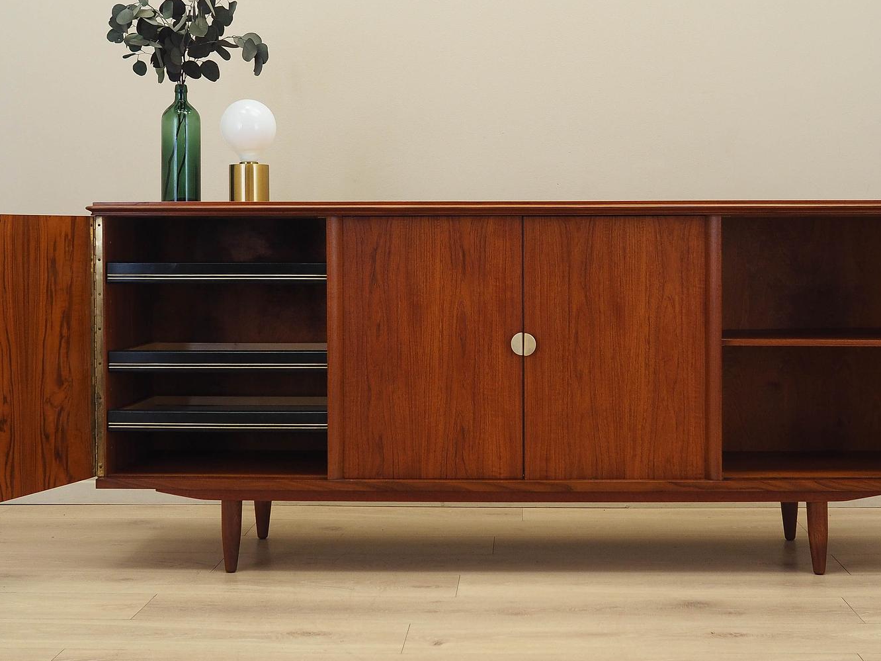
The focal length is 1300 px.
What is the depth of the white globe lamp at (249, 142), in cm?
304.2
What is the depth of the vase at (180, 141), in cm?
294.5
